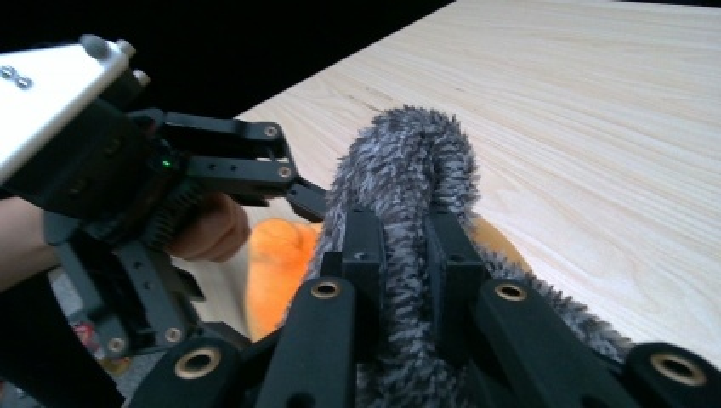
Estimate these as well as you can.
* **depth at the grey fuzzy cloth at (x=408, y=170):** 0.091 m
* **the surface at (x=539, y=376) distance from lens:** 0.048 m
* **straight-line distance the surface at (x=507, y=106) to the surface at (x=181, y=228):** 0.312 m
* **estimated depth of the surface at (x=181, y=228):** 0.182 m
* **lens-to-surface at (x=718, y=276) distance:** 0.198 m
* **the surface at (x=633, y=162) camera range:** 0.270 m
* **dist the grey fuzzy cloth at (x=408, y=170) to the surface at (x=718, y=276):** 0.216 m
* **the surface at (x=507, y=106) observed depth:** 0.360 m
